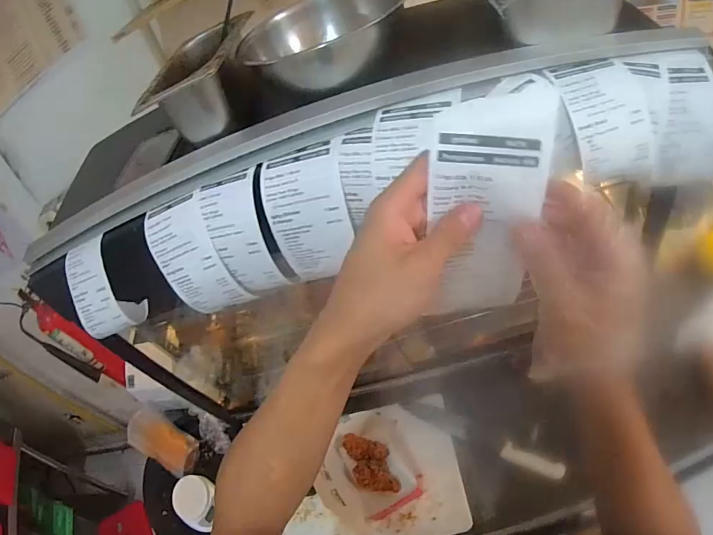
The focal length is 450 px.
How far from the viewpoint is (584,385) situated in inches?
11.21

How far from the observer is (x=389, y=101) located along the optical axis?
394 millimetres

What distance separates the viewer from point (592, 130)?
1.129 ft

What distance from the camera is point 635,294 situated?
26.8cm

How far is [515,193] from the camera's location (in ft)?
0.901

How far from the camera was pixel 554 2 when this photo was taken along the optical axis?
1.179 ft

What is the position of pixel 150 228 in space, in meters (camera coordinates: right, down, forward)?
(-0.225, -0.040, 0.443)

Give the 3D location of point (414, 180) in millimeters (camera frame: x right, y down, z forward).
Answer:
(36, -55, 281)

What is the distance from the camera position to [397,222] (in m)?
0.279

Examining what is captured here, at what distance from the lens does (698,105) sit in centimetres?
31.6

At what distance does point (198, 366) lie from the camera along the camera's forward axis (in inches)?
32.18
